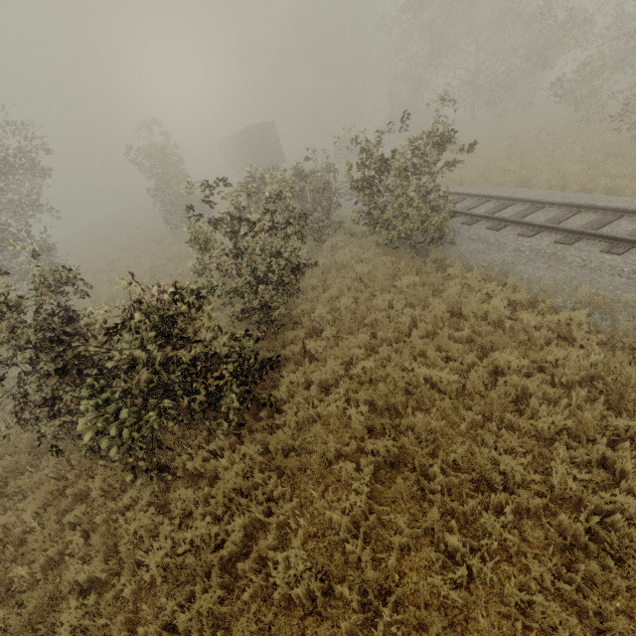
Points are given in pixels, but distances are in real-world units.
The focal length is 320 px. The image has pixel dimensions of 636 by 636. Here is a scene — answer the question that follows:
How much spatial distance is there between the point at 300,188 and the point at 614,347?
10.4 metres

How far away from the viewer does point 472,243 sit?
9742mm

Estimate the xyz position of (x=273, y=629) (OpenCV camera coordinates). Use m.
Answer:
(-0.49, 3.47, 3.54)

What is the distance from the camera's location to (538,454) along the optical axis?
190 inches

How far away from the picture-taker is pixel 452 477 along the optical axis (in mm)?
4582

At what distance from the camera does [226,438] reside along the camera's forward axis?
250 inches

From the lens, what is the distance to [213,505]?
5.07 metres

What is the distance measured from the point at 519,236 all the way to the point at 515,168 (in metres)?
9.19

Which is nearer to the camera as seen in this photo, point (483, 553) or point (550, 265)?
point (483, 553)

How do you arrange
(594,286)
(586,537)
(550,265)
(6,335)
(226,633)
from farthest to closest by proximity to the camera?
(550,265) → (594,286) → (6,335) → (226,633) → (586,537)

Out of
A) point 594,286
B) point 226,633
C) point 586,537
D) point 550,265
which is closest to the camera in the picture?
point 586,537

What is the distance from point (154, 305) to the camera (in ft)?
19.1

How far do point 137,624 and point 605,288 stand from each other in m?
10.0

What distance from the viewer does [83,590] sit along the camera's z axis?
496cm

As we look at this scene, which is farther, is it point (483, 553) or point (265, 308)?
point (265, 308)

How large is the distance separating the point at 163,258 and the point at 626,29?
26.7 meters

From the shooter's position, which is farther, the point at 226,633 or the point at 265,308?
the point at 265,308

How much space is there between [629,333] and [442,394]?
3.45 m

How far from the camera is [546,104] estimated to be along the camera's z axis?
83.4 ft

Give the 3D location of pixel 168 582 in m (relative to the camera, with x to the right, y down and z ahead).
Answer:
(-2.25, 3.99, 4.79)

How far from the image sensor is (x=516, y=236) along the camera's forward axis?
29.8 ft
